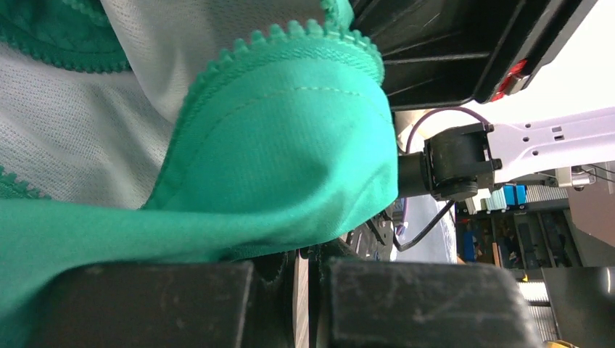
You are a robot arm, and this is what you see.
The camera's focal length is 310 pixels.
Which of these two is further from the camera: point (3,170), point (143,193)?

point (143,193)

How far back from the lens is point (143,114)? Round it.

17 centimeters

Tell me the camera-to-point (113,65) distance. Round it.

16 centimeters

